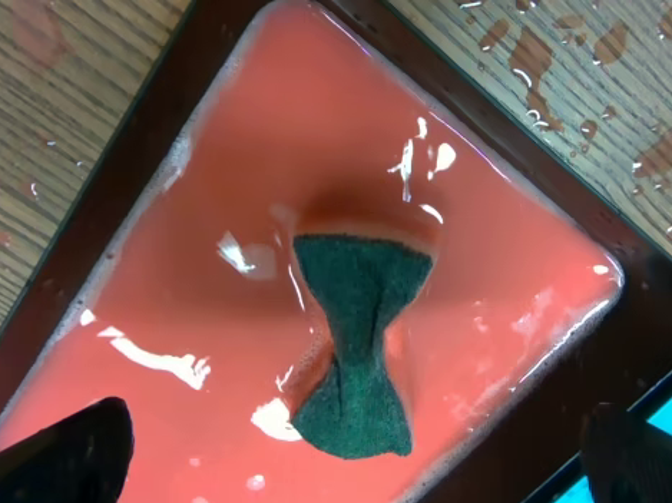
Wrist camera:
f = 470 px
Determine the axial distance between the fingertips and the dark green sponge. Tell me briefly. Approx. 6.8 centimetres.
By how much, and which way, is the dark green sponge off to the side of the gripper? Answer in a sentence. My estimate is 0.3 centimetres right.
